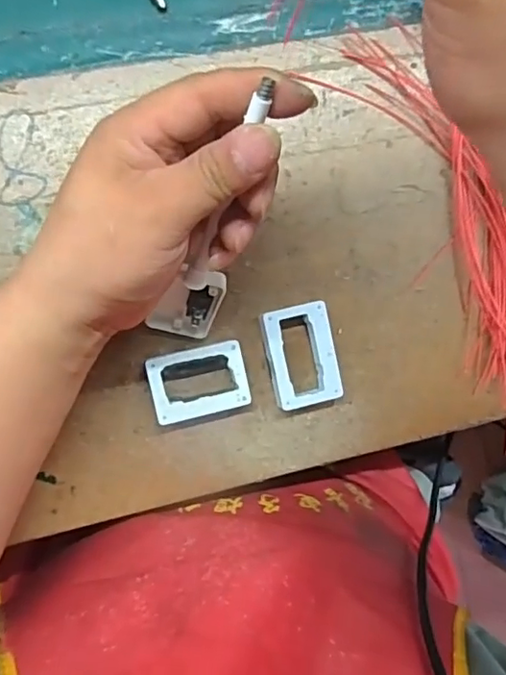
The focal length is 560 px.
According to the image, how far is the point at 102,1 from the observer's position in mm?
330

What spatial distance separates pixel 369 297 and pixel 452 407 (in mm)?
94

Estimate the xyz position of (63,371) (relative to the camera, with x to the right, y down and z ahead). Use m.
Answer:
(-0.088, 0.016, 0.260)

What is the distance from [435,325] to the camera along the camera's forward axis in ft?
1.223

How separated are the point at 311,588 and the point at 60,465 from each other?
0.161m

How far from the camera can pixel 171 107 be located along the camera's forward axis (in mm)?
229

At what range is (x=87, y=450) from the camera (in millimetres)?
332

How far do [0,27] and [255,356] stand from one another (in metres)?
0.239

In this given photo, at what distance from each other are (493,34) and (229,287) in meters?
0.210

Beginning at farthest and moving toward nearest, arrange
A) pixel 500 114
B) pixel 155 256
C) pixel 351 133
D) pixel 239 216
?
pixel 351 133, pixel 239 216, pixel 155 256, pixel 500 114

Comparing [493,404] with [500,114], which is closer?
[500,114]

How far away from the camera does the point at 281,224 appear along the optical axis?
351mm

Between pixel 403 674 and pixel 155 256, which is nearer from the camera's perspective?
pixel 155 256

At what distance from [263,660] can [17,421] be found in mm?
150

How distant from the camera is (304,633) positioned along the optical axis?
0.887 ft

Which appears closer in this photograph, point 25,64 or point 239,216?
point 239,216

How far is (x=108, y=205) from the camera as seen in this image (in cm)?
22.6

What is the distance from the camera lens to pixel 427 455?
1.629ft

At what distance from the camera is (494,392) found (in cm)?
37.7

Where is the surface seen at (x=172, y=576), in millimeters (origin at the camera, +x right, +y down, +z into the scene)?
(-42, 124, 286)

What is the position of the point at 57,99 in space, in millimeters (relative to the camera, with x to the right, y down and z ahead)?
(-113, -137, 325)

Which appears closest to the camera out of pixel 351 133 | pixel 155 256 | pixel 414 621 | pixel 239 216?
pixel 155 256

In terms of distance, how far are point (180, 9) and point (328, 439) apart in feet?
0.907
